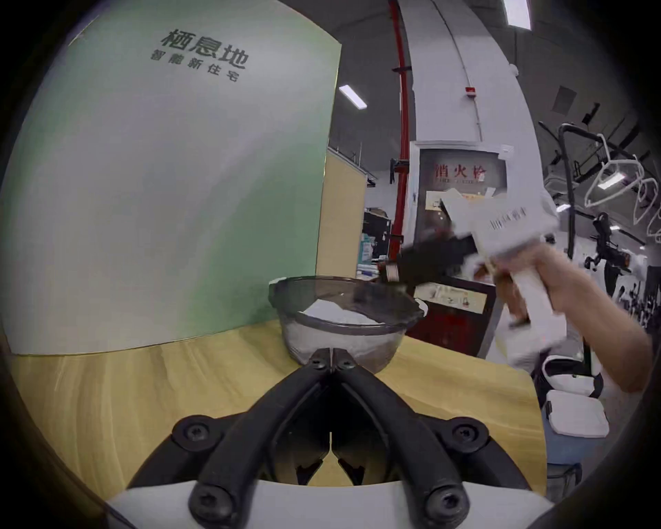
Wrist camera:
Q1. Would you say the spot at [292, 313] lies more than 80 centimetres from where the camera is?
A1. No

Q2. From where this photo was taken, how far away is the spot at [454, 341]?
A2. It's roughly 101.2 centimetres from the lens.

Q3. What's the z-distance of the spot at [280, 198] from the camera?
A3. About 57.7 centimetres.

Q4. which of the spot at [260, 121] and the spot at [332, 191] does the camera see from farther away
A4. It would be the spot at [332, 191].

Q5. How far is the spot at [219, 272] from me, looking through this camera?
A5. Somewhere near 46.1 centimetres.

Q6. How far away from the viewer does the spot at [327, 187] sit?
A6. 76.4 centimetres.

